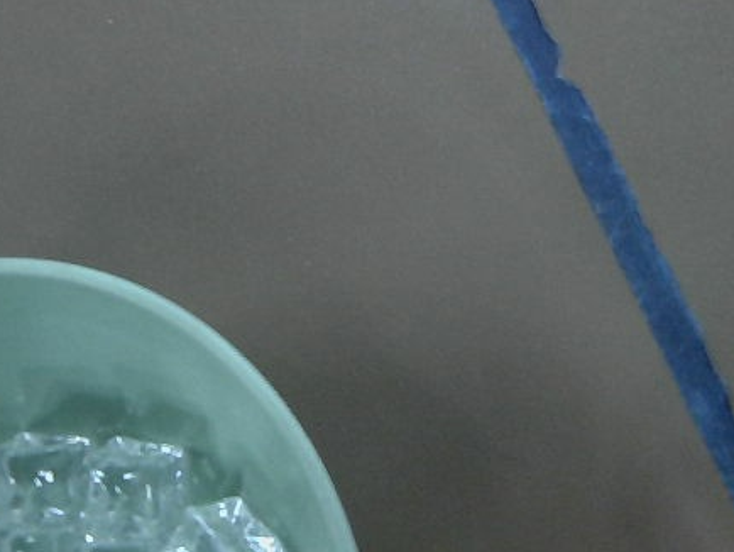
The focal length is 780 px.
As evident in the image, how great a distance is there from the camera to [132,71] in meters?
0.201

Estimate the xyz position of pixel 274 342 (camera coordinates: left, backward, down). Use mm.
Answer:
(22, -189, 16)

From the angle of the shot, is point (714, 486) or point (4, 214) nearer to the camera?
point (714, 486)

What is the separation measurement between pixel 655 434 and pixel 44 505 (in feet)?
0.450

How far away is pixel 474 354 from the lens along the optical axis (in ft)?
0.608

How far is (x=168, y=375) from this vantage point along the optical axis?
16.1 centimetres

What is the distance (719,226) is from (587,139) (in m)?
0.035

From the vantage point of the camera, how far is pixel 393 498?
183 millimetres

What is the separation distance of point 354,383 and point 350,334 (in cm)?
1.1

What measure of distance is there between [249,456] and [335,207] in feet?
0.206

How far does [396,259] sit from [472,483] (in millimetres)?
53

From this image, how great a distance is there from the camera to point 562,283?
186 mm

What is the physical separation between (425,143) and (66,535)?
12.3 cm

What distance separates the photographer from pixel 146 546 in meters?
0.174

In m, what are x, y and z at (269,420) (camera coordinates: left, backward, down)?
(0.018, -0.146, 0.027)

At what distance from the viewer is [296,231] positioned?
19.2 cm

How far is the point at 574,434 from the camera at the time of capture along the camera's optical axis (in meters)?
0.182

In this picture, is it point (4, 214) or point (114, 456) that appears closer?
point (114, 456)

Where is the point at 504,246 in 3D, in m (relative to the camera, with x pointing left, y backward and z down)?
(-0.032, -0.188, -0.007)

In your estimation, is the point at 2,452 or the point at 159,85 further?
the point at 159,85

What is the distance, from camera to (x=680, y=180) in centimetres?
18.6
